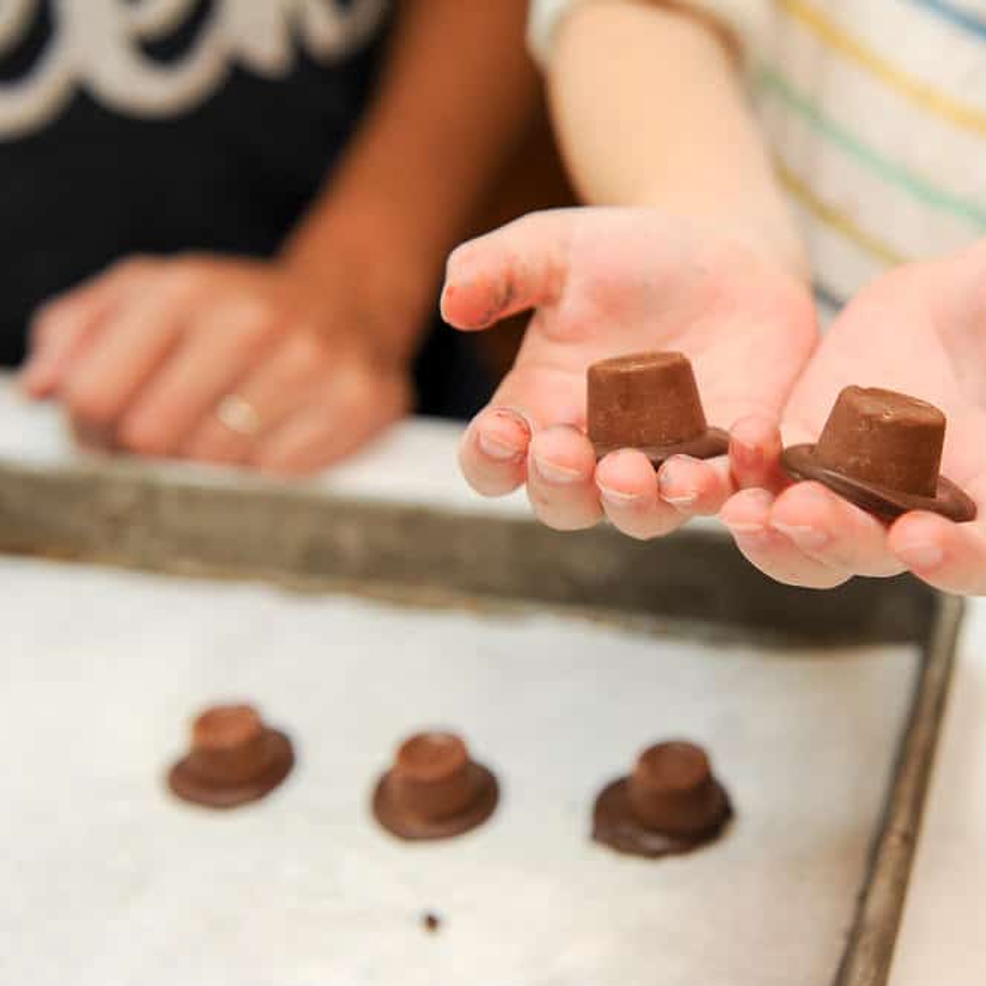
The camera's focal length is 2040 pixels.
The estimate for the length of the chocolate candy hat seen at column 882, row 456 is 0.04 metres.
The span of the chocolate hat brim seen at column 877, row 493 along its longest direction is 0.04 metres.
In camera coordinates, the chocolate candy hat seen at column 882, row 456 has a depth of 0.43 metres.
